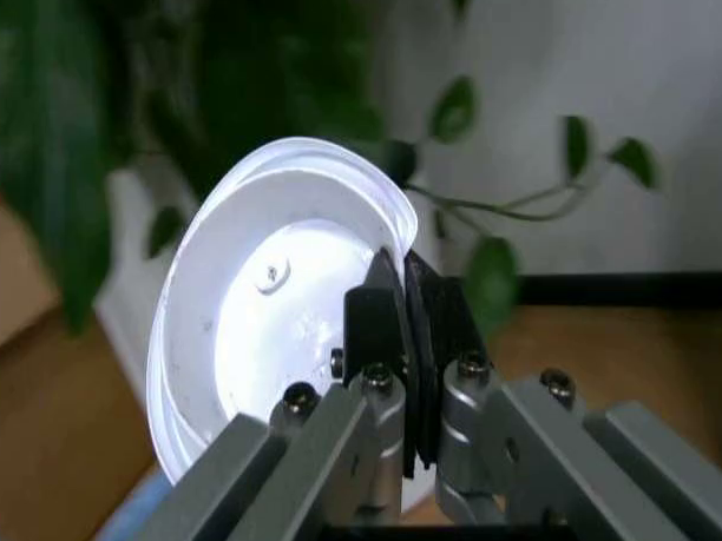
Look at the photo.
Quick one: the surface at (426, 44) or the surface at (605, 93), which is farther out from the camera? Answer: the surface at (426, 44)
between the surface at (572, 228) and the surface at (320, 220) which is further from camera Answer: the surface at (572, 228)
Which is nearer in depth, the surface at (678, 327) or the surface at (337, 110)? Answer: the surface at (337, 110)
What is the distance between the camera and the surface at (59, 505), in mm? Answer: 787 mm
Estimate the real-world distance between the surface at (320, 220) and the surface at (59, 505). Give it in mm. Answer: 964 mm
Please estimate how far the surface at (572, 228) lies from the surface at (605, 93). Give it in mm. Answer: 213 mm
